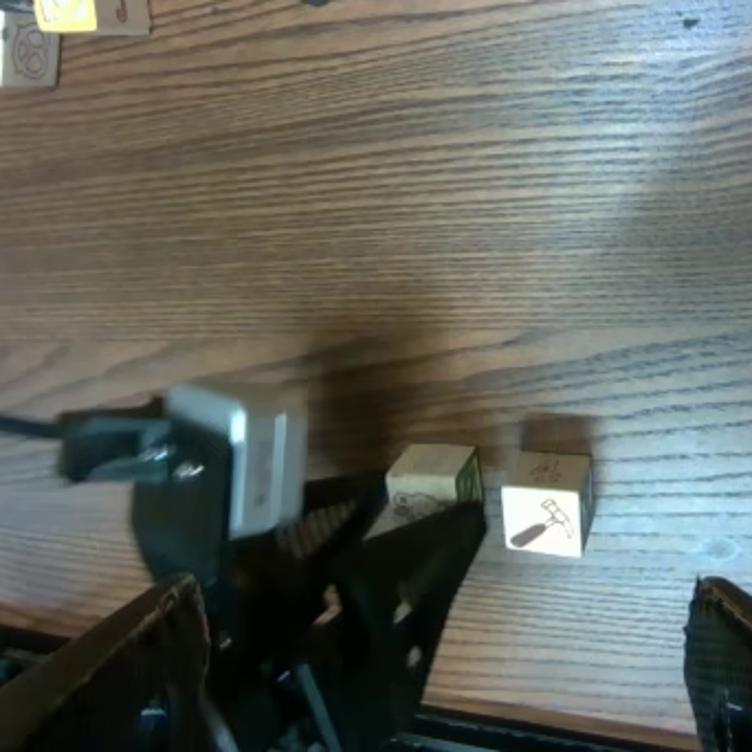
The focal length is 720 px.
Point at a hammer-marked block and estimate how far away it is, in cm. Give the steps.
Position in the image: (548, 489)
Edge pixels: (547, 454), (547, 553)
Span in the image = 553 − 454 = 99 px
Real span ≈ 3.9 cm
Depth = focal length × real span / span in the image = 720 × 3.9 / 99 = 28.4 cm
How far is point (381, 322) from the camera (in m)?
0.301
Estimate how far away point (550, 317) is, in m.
0.275
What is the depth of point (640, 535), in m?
0.294
